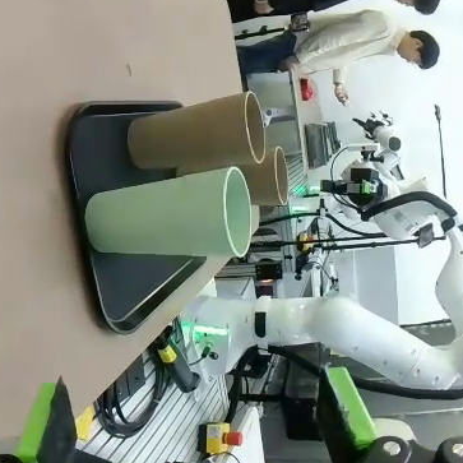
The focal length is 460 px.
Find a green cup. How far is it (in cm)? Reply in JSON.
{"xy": [170, 213], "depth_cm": 42.3}
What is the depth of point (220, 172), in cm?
41.9
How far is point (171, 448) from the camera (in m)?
0.923
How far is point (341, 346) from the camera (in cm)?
90.9
